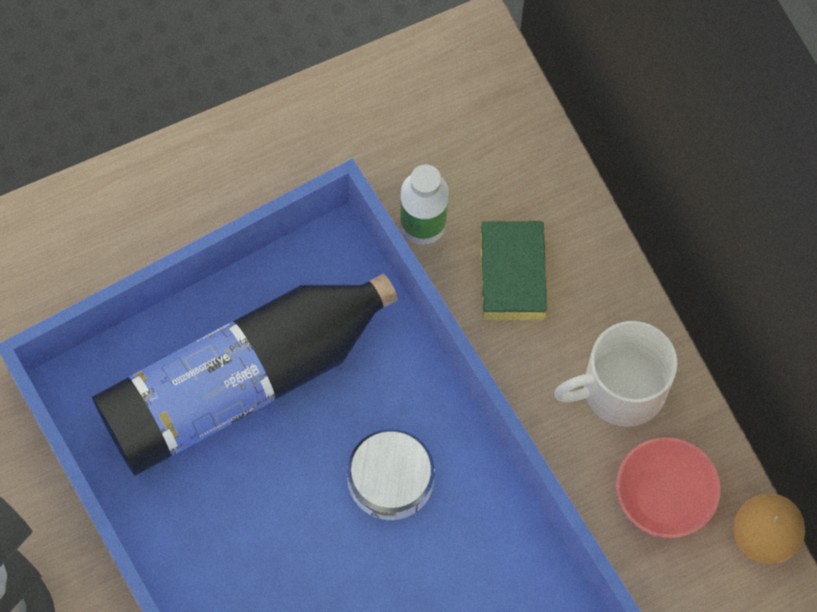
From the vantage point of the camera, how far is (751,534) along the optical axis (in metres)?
2.093

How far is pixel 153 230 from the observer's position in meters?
2.255

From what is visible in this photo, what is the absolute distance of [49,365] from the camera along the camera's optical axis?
86.49 inches

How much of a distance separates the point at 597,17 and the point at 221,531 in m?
0.641

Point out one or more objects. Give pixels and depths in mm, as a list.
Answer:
- sponge (513, 270): 2214 mm
- bottle (237, 369): 2108 mm

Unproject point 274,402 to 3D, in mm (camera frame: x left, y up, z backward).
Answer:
(133, -97, -2187)

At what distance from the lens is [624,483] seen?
84.42 inches

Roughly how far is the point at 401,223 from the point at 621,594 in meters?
0.454

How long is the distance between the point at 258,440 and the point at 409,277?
0.221 meters

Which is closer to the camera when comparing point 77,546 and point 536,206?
point 77,546

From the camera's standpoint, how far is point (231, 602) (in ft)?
6.933

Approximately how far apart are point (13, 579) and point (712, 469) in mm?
679

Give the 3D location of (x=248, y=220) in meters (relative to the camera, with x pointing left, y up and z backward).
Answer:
(0.159, 0.085, -2.179)

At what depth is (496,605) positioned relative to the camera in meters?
2.116

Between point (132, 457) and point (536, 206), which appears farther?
point (536, 206)

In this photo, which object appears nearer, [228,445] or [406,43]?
[228,445]

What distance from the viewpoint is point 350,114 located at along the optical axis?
2.306 meters

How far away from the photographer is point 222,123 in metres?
2.300
